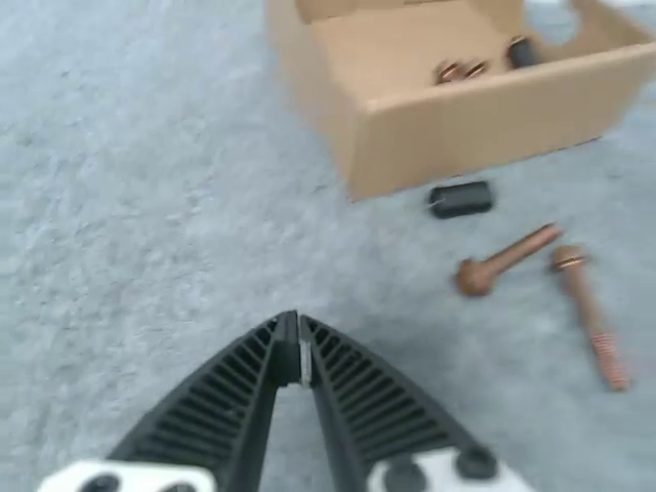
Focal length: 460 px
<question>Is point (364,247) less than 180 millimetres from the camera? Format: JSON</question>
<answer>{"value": false}</answer>
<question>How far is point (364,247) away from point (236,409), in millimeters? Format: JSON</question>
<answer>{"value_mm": 171}</answer>
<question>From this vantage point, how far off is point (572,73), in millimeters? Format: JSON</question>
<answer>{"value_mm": 244}</answer>
